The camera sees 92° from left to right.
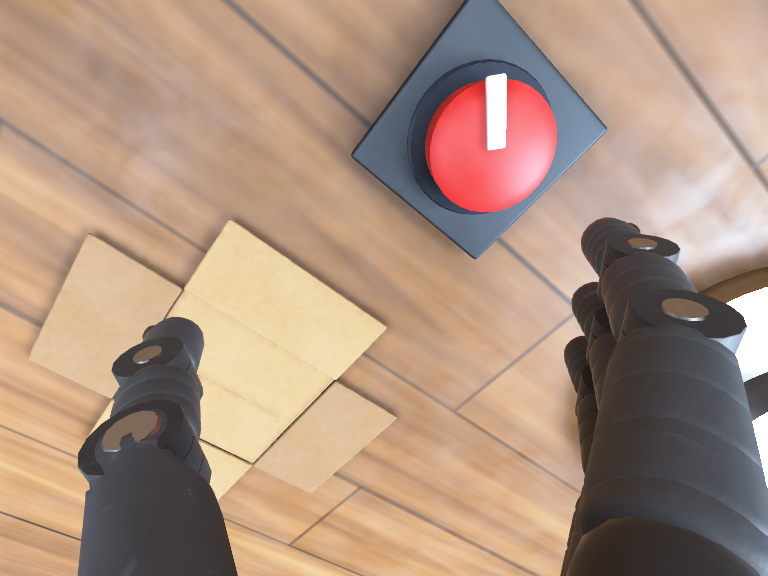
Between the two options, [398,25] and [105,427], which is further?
[398,25]

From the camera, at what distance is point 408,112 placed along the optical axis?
0.18 m

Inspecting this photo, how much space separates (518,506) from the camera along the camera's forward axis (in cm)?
35.4

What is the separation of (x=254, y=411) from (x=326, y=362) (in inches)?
3.05

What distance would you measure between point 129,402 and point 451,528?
14.55 inches

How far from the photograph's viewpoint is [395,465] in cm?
32.5

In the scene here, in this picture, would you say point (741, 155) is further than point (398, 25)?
Yes

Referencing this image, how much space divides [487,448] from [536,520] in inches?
4.71

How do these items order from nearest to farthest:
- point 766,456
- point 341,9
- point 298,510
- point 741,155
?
point 341,9
point 741,155
point 766,456
point 298,510

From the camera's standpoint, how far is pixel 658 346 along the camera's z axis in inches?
2.39

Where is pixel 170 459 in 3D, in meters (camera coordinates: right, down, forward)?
(-0.044, 0.035, 0.077)

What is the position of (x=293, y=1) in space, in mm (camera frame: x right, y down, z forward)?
(-42, -133, 174)

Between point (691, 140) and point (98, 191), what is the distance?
0.33 meters

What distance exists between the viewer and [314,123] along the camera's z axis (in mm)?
198

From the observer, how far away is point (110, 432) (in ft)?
0.27

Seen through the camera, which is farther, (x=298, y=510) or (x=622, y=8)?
(x=298, y=510)

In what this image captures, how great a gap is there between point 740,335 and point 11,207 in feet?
1.05

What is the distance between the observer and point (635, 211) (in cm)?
22.2

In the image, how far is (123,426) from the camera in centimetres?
8.4

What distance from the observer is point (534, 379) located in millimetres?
281

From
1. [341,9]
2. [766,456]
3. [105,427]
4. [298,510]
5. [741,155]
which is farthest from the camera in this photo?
[298,510]

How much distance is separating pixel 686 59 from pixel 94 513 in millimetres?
282

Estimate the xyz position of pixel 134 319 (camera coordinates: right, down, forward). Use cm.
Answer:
(-16.5, 2.1, 24.7)
